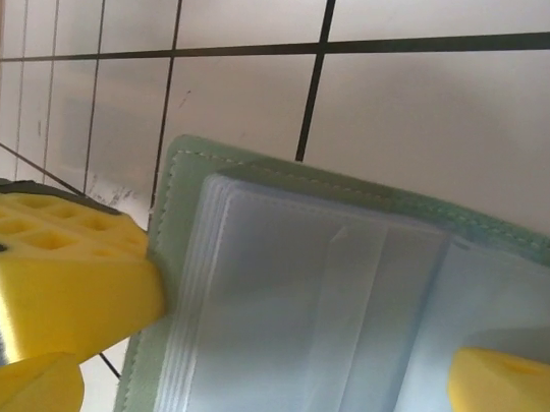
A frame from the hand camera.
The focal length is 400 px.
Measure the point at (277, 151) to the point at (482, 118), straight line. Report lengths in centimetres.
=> 7.3
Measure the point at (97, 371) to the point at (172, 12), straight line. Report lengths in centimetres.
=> 24.0
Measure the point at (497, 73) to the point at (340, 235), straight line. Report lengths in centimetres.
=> 5.9
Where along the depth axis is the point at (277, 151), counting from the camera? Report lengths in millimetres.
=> 159
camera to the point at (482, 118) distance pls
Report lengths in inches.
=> 4.3
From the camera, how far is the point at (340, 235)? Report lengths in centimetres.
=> 9.6
